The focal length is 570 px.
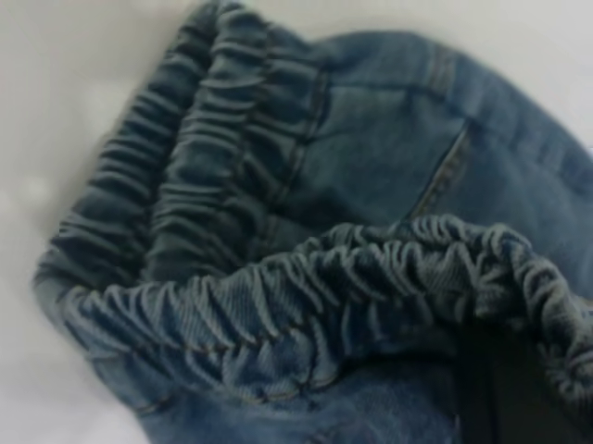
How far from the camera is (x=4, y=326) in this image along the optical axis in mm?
154

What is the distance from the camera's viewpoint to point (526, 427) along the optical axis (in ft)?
0.27

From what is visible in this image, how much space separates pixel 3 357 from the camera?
0.506 ft

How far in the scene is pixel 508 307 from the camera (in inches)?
4.45
